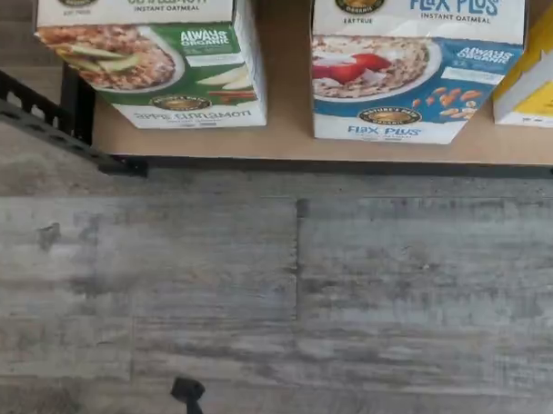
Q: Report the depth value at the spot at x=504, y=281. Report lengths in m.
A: About 0.567 m.
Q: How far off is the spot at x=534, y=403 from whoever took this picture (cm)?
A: It's roughly 55.1 cm from the lens.
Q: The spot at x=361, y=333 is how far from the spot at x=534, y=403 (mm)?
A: 185 mm
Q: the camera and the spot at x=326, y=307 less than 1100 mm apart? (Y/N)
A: Y
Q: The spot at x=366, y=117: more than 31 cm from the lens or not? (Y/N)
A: Y
